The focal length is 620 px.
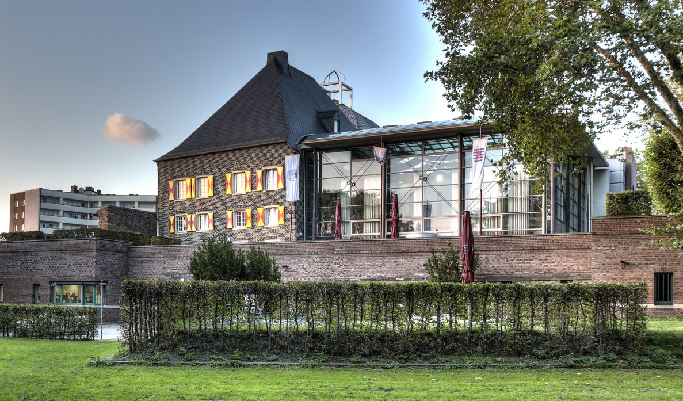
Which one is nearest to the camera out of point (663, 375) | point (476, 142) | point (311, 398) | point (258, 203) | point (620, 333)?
point (311, 398)

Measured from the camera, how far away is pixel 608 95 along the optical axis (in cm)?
1240

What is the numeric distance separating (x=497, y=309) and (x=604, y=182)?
110ft

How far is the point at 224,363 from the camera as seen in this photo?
1249 centimetres

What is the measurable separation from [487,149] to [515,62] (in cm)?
1918

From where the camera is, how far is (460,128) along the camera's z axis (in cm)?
3026

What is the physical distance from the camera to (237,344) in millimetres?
13684

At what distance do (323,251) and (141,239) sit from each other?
1120cm

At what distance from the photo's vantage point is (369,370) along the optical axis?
1199 centimetres

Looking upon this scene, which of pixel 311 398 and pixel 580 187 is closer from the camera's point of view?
pixel 311 398

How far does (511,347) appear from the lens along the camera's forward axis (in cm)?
1299

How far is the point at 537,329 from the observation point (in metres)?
13.3

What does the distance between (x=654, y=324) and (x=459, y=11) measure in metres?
9.85

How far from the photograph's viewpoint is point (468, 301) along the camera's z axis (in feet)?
44.1

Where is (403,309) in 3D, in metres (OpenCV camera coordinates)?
(1.34, 2.38, 13.51)

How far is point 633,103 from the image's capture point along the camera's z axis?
12.7 m

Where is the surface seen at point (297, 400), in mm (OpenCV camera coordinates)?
(-622, 2808, 8672)

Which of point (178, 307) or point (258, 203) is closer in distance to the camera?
point (178, 307)

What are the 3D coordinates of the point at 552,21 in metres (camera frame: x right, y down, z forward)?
(3.78, -3.20, 11.15)

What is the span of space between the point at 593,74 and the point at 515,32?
1.64 meters

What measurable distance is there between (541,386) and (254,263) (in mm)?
11237

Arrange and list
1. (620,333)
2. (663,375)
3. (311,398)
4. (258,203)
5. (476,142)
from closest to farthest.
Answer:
(311,398)
(663,375)
(620,333)
(476,142)
(258,203)

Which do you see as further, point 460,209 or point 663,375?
point 460,209
